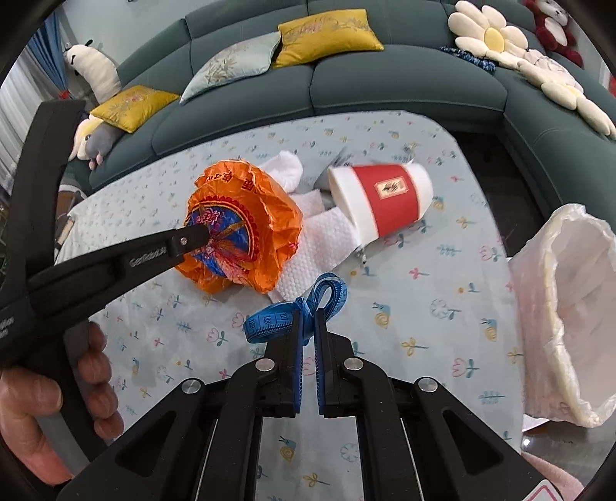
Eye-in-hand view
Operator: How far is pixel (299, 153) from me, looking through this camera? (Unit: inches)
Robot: 12.3in
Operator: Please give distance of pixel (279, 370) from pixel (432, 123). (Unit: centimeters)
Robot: 39.1cm
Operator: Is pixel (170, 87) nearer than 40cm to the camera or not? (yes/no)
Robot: No
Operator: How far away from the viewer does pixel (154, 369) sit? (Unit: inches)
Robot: 7.8in
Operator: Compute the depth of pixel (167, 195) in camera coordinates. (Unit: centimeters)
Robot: 35.0cm
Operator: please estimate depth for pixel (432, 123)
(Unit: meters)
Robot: 0.295m
